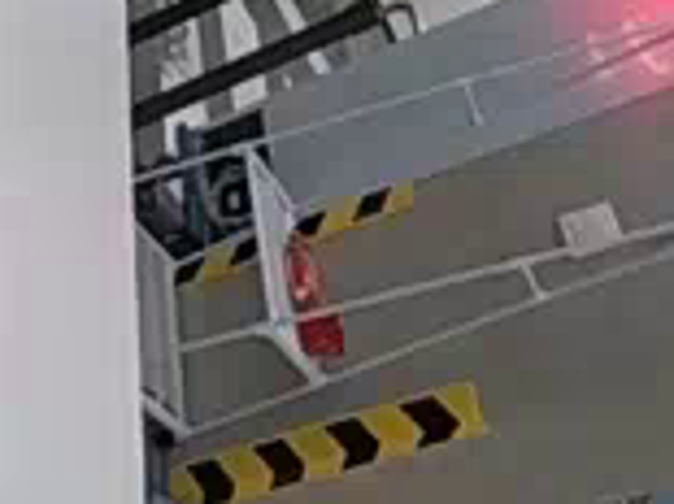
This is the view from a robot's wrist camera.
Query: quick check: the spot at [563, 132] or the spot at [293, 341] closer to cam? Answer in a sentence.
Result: In the comparison between the spot at [563, 132] and the spot at [293, 341], the closer to the camera is the spot at [293, 341].
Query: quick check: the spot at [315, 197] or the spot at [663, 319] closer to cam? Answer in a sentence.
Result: In the comparison between the spot at [315, 197] and the spot at [663, 319], the closer to the camera is the spot at [663, 319].
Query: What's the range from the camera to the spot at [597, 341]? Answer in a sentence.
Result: From the viewpoint of this photo, the spot at [597, 341] is 216 centimetres away.
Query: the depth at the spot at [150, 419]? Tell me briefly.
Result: The spot at [150, 419] is at a depth of 236 centimetres.
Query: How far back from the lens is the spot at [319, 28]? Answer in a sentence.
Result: From where the picture was taken, the spot at [319, 28] is about 226 centimetres away.
